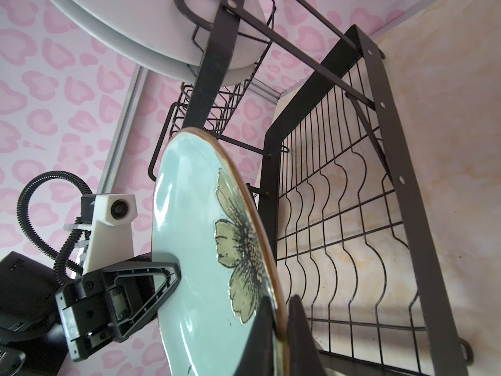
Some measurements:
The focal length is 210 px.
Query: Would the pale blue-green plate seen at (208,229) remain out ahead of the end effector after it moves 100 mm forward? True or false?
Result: False
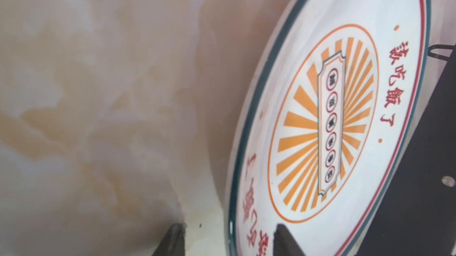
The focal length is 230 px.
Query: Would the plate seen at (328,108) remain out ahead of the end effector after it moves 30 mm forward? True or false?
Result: True
